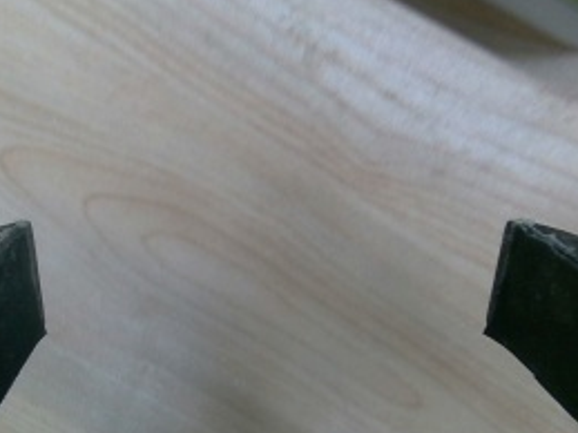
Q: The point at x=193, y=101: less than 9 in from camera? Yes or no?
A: yes
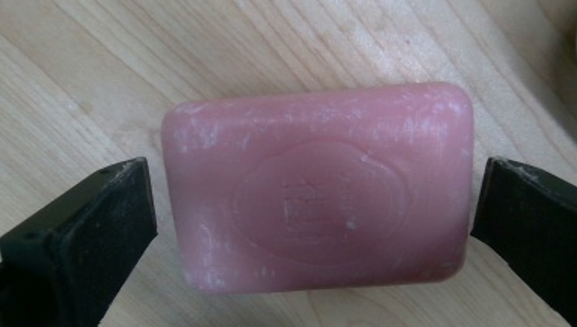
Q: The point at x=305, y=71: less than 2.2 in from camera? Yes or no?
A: no
